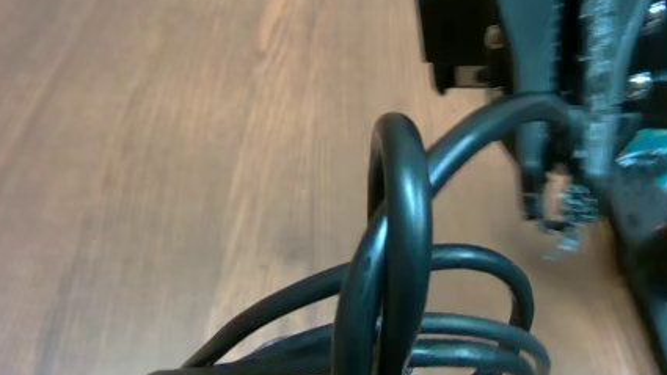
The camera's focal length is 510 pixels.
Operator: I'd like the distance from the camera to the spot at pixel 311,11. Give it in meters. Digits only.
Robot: 0.69
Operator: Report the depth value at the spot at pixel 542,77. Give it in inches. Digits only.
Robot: 5
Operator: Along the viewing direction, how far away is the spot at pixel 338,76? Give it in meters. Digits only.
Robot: 0.61
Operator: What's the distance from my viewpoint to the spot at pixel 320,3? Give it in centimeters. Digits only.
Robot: 70
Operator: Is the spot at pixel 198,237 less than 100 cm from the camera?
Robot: Yes
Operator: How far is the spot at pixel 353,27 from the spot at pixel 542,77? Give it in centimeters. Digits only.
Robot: 58
